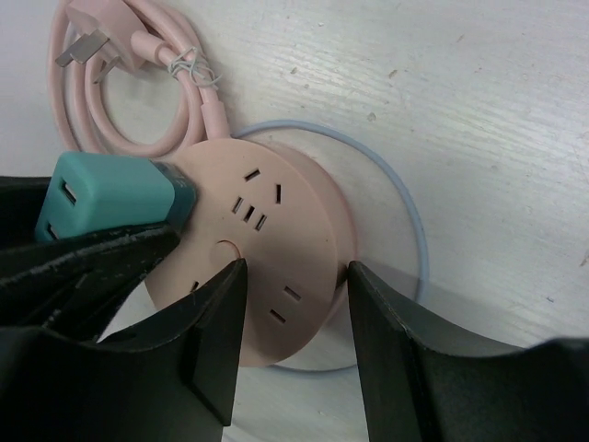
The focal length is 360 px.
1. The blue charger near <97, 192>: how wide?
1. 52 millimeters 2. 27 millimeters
2.
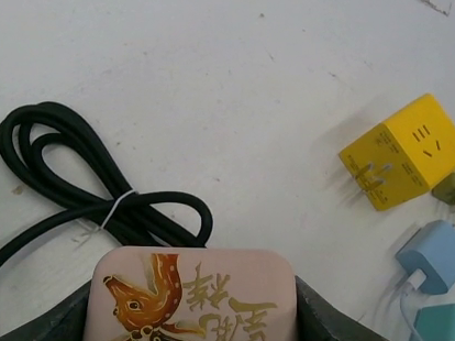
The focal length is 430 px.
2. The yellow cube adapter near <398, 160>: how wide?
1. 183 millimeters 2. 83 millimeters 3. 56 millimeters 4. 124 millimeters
3.
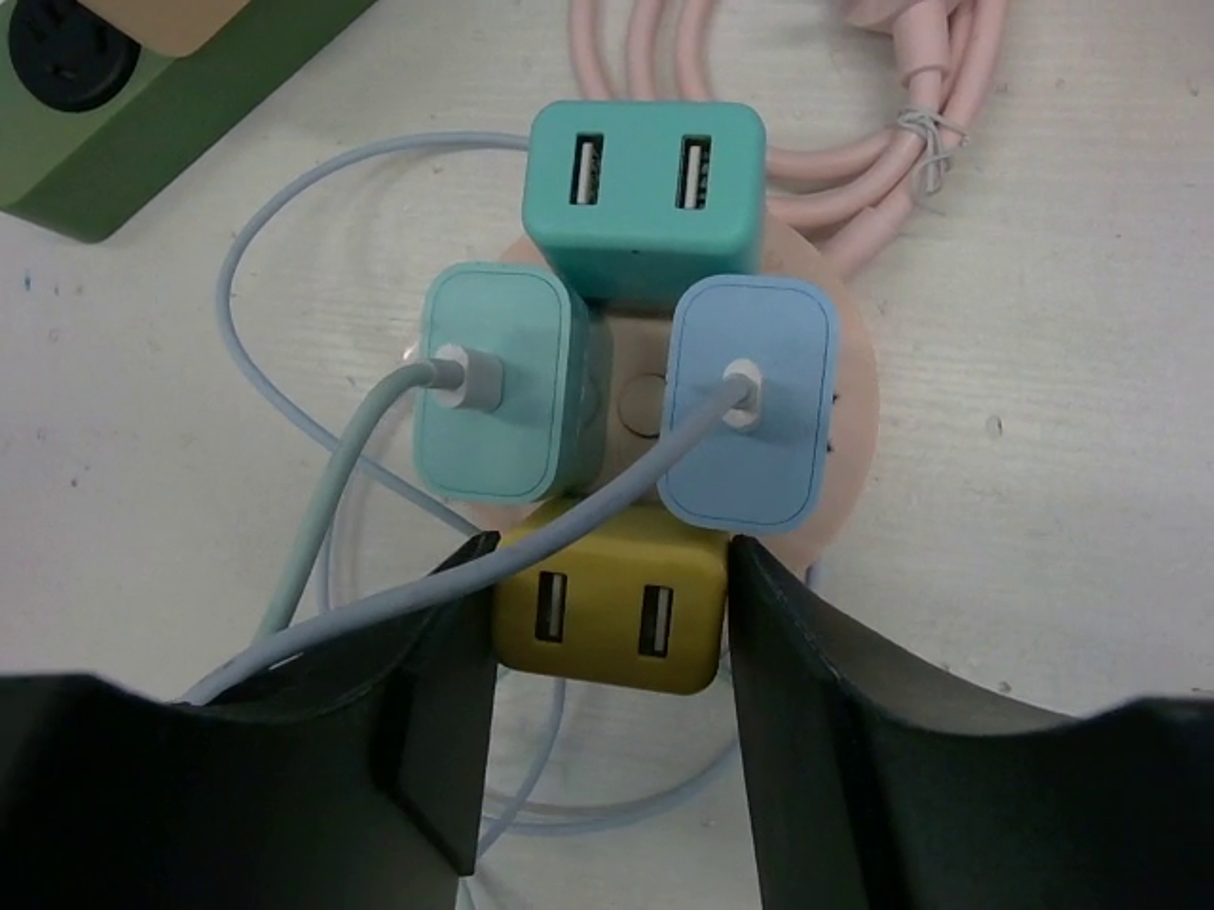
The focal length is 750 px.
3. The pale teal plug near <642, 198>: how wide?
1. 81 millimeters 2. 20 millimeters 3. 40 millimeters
3.
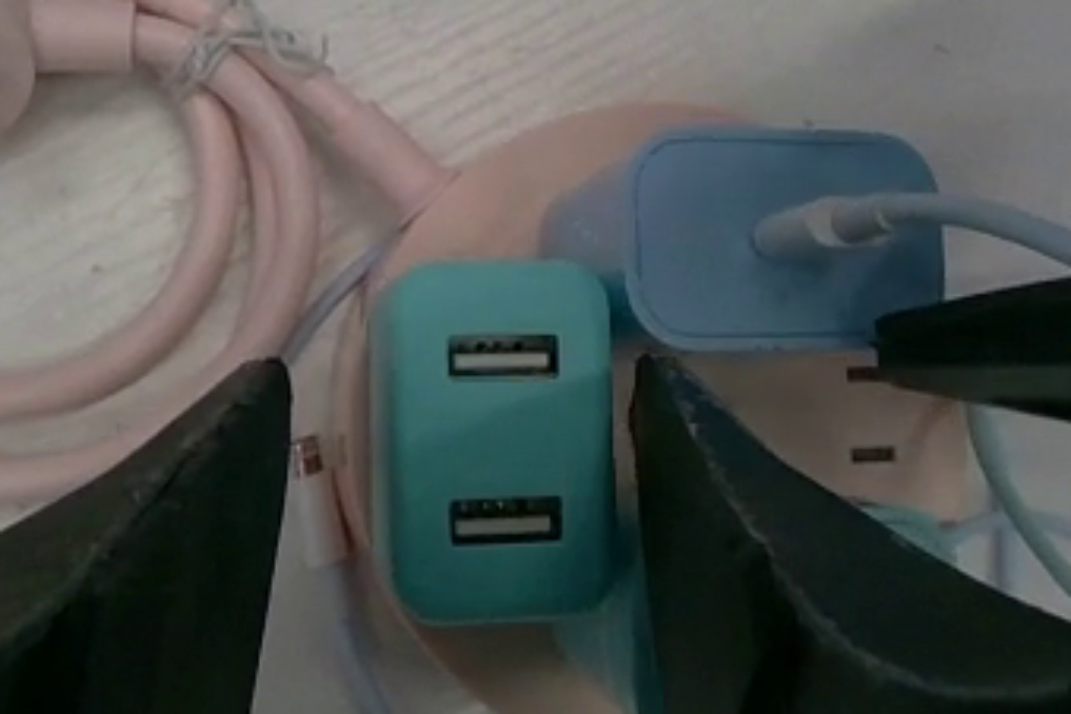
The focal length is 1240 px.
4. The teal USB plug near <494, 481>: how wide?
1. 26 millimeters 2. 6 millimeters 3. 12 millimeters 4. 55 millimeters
1.
